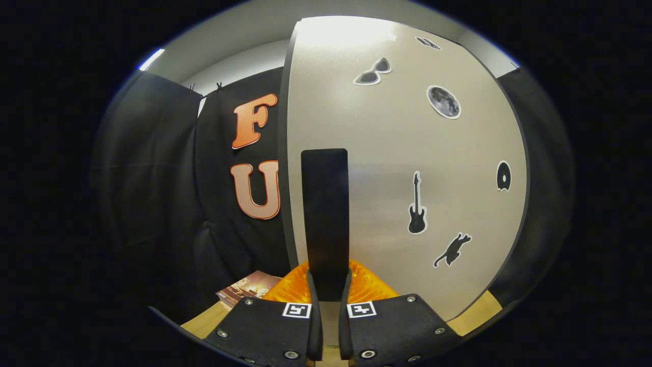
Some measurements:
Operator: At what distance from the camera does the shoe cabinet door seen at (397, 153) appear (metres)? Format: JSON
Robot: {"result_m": 0.129}
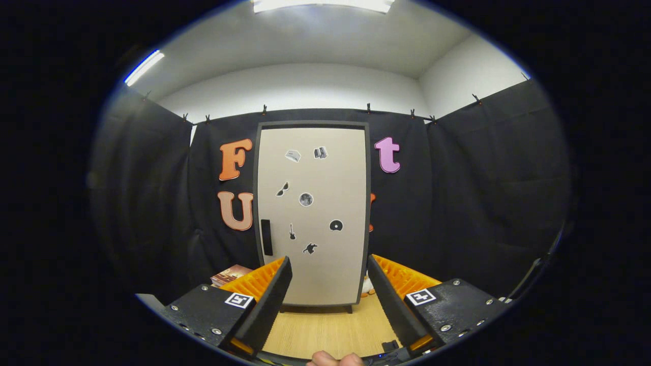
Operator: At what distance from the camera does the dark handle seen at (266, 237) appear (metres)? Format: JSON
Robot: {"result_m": 0.412}
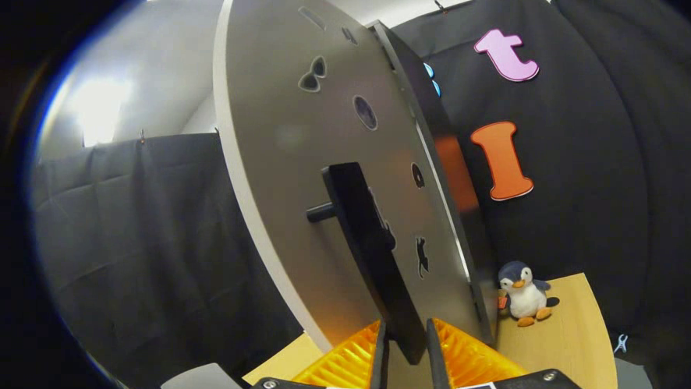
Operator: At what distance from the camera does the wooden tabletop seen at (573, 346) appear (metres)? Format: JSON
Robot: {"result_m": 0.253}
